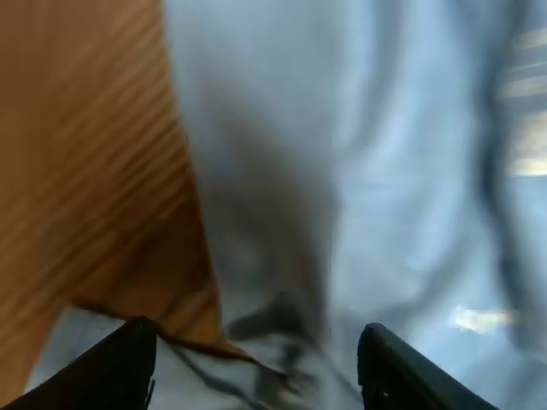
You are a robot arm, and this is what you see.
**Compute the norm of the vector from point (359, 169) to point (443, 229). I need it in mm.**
35 millimetres

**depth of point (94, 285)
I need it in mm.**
124 millimetres

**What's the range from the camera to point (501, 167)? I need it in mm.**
123 millimetres

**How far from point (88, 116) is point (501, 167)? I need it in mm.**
135 millimetres

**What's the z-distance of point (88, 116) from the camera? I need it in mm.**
116 millimetres

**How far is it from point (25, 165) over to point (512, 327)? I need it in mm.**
174 millimetres

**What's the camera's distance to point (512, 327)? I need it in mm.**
131 millimetres

